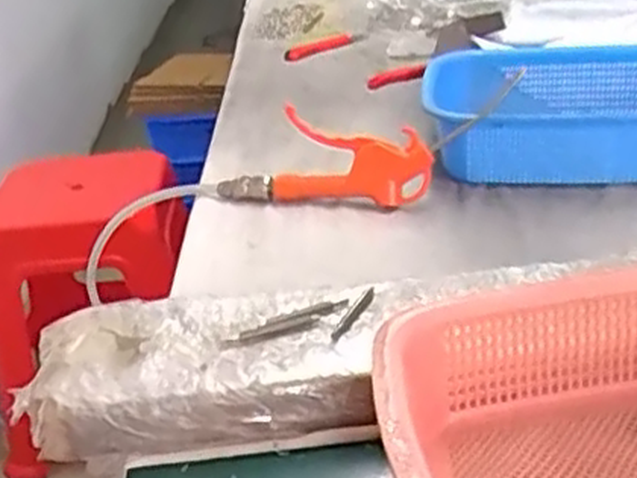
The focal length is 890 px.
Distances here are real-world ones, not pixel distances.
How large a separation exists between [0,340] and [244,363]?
1064 mm

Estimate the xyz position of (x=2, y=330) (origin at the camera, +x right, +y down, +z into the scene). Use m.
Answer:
(-0.517, 0.149, 1.461)

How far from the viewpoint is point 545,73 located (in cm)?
91.4

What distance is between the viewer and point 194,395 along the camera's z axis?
0.495m

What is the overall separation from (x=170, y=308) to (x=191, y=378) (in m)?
0.070

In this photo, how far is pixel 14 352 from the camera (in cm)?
145.6

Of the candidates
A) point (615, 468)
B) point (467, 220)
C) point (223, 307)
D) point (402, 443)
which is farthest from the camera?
point (467, 220)

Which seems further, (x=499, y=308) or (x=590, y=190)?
(x=590, y=190)

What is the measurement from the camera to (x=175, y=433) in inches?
19.58

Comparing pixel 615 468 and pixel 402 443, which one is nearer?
pixel 402 443

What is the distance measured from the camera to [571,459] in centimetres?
47.1

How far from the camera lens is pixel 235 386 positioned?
497mm

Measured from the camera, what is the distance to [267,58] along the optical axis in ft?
4.005

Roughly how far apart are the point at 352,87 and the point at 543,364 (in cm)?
64.3

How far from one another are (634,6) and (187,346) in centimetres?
92.8

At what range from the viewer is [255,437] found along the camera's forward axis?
0.503 meters

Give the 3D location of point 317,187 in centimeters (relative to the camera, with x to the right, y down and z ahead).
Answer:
(-0.1, -4.5, 77.3)

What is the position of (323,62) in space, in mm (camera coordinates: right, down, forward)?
(7, -234, 1192)

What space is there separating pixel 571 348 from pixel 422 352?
8.8 centimetres

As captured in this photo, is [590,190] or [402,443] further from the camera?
[590,190]

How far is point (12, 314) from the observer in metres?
1.454

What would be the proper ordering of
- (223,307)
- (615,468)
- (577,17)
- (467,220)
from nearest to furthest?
(615,468)
(223,307)
(467,220)
(577,17)
